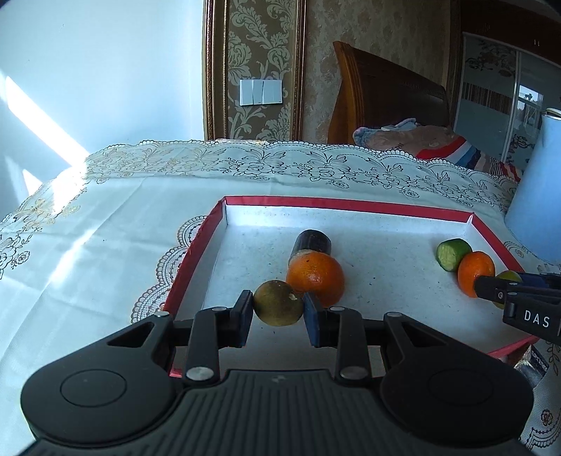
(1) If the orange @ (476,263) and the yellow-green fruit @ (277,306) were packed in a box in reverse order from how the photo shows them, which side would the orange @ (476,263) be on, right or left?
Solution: left
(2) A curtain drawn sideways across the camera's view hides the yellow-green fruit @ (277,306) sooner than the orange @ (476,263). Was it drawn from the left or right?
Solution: left
